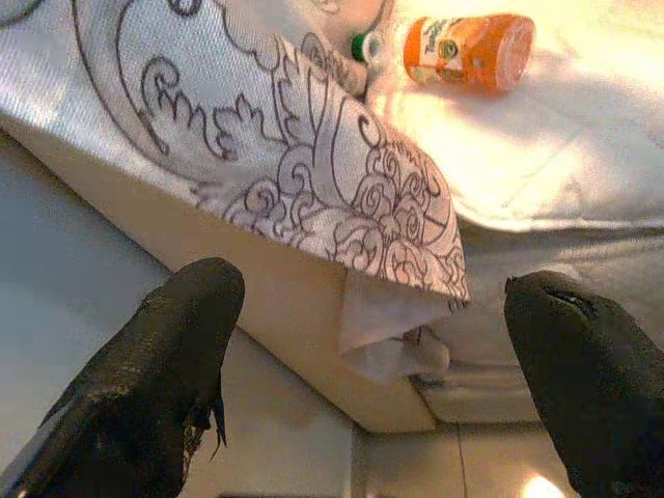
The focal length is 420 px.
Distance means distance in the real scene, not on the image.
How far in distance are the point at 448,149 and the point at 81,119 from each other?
273 mm

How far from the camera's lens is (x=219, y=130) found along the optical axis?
0.160m

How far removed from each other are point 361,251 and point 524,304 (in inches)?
5.16

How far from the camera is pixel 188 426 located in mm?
73

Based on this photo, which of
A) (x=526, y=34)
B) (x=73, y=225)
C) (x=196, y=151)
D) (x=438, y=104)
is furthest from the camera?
(x=438, y=104)

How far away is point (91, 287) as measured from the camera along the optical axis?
0.274 meters

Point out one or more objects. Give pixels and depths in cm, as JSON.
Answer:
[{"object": "bottle", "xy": [462, 51], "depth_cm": 33.2}, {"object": "cover", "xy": [342, 197], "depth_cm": 21.0}]

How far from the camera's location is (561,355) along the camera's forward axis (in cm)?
7.9

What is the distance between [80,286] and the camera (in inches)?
10.49

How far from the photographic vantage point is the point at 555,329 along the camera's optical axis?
0.081 m

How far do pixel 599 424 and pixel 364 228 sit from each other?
0.529 ft

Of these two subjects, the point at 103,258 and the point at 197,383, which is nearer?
the point at 197,383

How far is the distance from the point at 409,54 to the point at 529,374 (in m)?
0.354

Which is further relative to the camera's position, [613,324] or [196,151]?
[196,151]

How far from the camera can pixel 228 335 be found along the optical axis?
0.094 meters

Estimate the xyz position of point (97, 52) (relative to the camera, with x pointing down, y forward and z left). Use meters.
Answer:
(-0.063, 0.133, 0.074)

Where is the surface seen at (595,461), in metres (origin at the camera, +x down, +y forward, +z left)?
(0.034, 0.069, -0.043)

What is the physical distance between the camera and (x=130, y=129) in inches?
5.55
